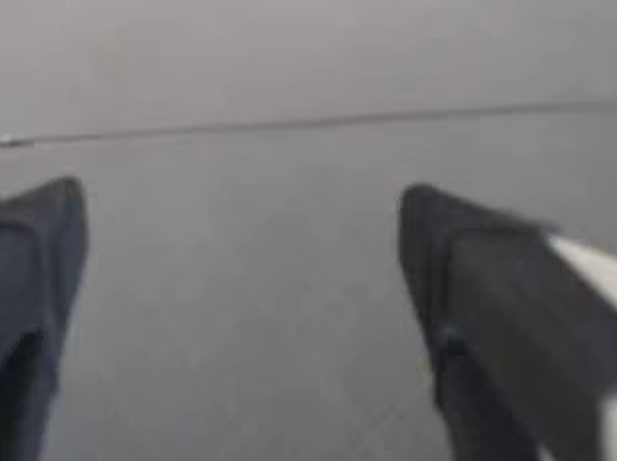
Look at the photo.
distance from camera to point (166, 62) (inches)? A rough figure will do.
29 in
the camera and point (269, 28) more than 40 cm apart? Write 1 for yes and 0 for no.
1
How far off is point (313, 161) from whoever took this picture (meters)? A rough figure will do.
0.68 m
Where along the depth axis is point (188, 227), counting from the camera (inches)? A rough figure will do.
28 in
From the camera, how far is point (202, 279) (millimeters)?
689 mm
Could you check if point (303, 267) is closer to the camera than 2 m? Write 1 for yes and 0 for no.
1
